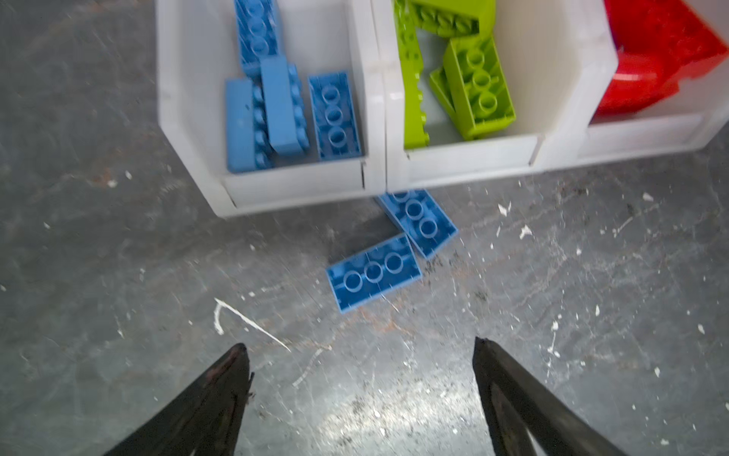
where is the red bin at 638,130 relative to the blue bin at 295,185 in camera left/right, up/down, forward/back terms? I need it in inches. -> Right by 9.4 inches, up by 1.4 inches and forward by 0.2 inches.
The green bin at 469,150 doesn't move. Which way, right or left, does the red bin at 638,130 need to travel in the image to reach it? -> Left.
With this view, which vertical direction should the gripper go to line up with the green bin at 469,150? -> Up.
